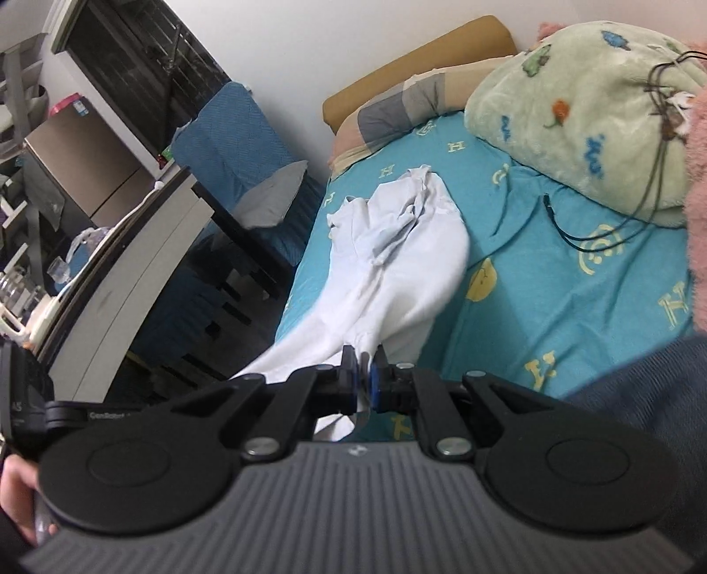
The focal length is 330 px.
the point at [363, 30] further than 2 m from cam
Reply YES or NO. NO.
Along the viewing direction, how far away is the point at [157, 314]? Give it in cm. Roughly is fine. 113 cm.
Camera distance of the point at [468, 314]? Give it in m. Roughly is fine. 0.41 m.
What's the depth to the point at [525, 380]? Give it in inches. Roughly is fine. 12 in.
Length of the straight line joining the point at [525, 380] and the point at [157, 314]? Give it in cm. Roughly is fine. 129 cm.
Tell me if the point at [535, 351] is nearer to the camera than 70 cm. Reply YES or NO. YES.
